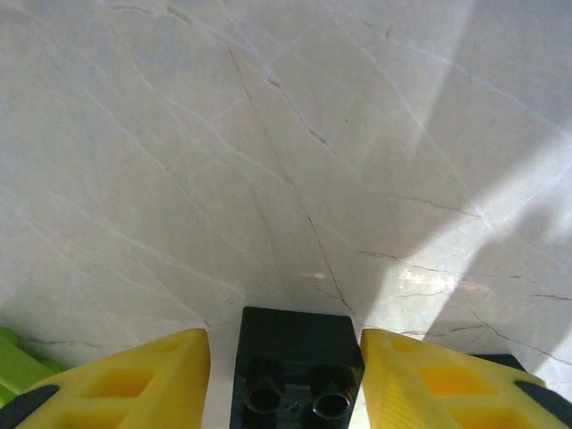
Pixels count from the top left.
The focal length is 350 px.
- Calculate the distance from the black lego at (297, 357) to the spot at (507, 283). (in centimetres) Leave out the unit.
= 6.3
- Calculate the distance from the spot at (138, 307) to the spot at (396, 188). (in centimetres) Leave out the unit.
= 7.8
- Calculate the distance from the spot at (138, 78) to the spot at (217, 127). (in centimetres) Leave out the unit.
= 2.0
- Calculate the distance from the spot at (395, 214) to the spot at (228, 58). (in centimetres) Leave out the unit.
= 5.4
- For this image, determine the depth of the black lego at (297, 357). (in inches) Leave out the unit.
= 3.2
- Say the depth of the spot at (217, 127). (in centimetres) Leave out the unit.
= 8.1
